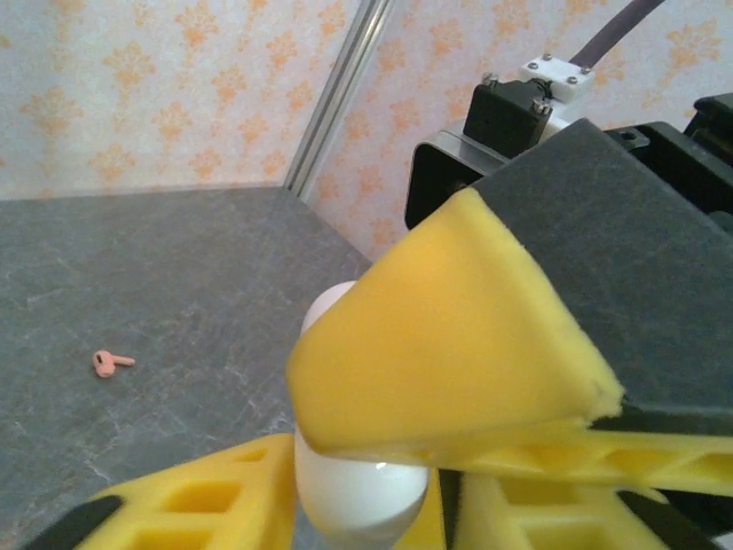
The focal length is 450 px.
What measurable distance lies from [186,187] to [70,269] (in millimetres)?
257

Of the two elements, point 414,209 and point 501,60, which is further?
point 501,60

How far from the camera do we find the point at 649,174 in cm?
6.8

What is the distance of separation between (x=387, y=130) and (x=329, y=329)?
0.726m

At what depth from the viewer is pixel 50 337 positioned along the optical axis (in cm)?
38.1

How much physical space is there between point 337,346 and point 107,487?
13.28 inches

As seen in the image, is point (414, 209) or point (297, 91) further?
point (297, 91)

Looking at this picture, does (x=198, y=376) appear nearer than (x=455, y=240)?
No

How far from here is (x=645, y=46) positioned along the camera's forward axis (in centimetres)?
53.7

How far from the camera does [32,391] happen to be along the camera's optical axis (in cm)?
34.0

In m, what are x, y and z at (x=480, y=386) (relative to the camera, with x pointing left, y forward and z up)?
(-0.014, 0.051, -0.012)

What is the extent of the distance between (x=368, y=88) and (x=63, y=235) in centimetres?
50.3

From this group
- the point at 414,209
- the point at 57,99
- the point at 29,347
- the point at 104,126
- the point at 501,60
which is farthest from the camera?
the point at 501,60

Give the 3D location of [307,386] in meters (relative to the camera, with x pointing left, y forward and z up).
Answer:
(0.007, 0.061, -0.015)

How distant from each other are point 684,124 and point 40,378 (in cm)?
71.3

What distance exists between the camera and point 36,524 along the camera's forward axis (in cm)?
28.0

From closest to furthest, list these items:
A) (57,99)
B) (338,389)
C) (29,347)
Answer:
(338,389) < (29,347) < (57,99)

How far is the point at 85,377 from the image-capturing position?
0.368m

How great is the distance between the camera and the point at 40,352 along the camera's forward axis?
36.7 centimetres

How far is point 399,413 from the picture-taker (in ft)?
0.178

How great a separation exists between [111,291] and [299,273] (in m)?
0.246

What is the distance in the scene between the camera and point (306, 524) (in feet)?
1.179

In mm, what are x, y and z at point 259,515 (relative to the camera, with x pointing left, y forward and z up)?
(14, 60, -32)
